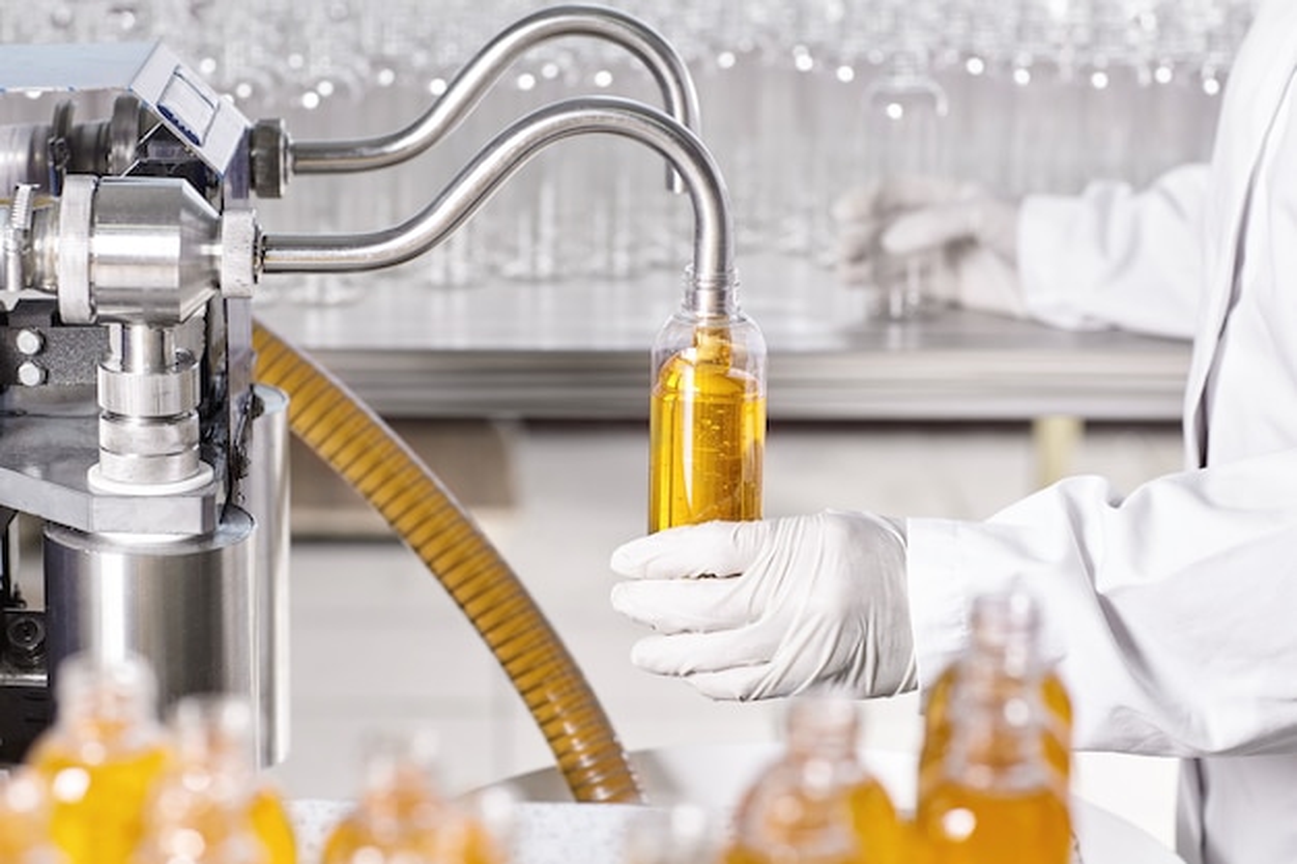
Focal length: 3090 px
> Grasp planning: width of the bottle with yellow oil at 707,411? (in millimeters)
64 mm
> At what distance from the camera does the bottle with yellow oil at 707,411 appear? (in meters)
1.73 m
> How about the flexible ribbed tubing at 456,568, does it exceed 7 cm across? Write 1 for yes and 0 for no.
0
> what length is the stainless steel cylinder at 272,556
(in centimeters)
21 cm
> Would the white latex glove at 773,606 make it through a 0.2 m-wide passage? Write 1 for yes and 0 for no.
1
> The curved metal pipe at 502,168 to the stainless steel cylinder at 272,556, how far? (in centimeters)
32 cm
